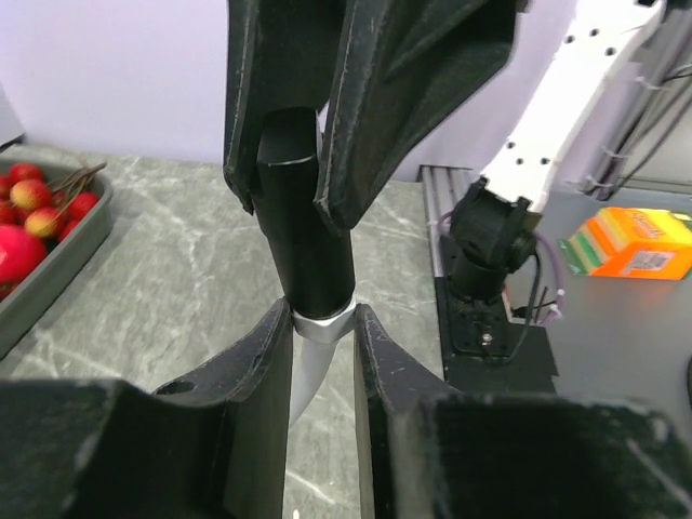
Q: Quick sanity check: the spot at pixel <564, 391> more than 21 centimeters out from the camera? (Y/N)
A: Y.
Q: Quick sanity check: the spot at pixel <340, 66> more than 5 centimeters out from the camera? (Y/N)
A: Y.
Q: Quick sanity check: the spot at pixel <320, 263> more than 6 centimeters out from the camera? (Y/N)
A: Y.
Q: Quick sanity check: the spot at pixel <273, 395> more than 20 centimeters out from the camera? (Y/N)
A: N.
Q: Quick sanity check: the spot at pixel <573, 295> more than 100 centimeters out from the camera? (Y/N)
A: N.
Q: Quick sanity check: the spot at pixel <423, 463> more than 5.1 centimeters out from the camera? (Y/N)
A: N.
